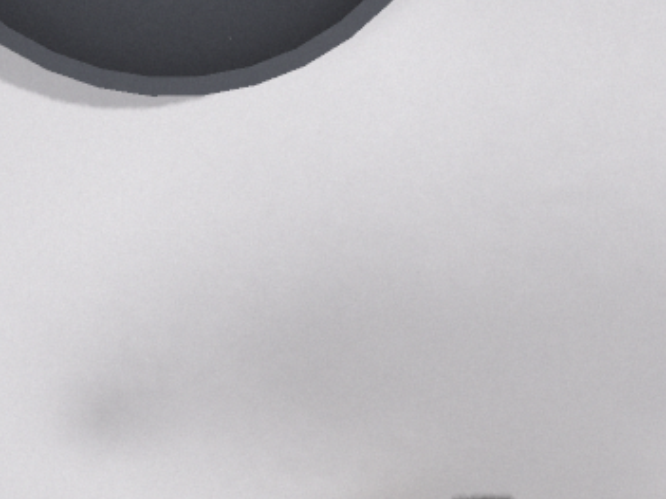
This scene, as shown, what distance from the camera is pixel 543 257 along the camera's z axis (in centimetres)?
18.5

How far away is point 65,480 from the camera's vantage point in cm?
19.5

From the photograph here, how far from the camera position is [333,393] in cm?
19.1

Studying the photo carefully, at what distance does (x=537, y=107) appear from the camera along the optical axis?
7.00 inches

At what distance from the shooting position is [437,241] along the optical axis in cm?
18.4

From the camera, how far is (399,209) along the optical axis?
0.598ft

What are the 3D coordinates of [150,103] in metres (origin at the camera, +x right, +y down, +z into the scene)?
(-0.033, -0.027, 0.176)

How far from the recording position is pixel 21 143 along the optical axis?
17.7cm

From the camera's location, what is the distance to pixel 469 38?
0.573 ft

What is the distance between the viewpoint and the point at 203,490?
19.6 centimetres
